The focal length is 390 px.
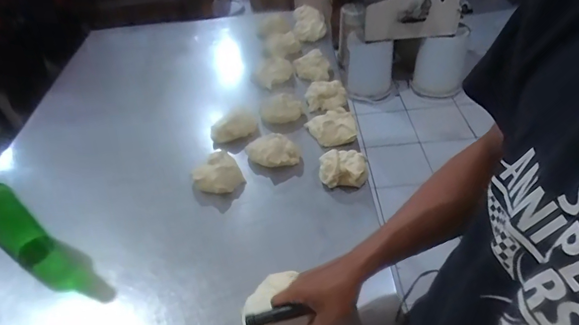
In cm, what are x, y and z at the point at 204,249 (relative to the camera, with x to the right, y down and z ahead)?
(-15.6, 16.1, 71.9)

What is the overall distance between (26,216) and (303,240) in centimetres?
53.1

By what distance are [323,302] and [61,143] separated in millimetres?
1018

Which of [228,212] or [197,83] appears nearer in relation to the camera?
[228,212]

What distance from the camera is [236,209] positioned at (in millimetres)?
804

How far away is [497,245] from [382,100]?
225.3 cm

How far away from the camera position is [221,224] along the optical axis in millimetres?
771

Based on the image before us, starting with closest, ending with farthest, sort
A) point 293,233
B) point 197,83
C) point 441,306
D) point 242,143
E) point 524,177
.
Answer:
point 524,177
point 441,306
point 293,233
point 242,143
point 197,83

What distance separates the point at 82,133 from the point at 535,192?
1.20m

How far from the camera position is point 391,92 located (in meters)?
2.50

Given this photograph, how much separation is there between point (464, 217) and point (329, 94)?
581mm

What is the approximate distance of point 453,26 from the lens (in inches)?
85.31

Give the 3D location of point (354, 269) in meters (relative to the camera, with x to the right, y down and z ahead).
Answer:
(0.084, 0.138, 0.500)

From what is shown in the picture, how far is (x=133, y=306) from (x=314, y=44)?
91.8cm

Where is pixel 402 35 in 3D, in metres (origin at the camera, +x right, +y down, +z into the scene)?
(0.694, -0.784, 2.403)

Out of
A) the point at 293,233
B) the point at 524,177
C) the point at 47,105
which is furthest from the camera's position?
the point at 47,105

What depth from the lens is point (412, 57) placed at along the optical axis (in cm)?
264.5

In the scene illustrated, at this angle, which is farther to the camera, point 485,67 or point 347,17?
point 347,17

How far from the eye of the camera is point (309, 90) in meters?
1.03

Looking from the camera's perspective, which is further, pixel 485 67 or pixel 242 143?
pixel 242 143

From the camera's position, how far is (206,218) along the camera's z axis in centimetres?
79.6

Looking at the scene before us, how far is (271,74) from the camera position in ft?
3.74

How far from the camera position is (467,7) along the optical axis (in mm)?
2180
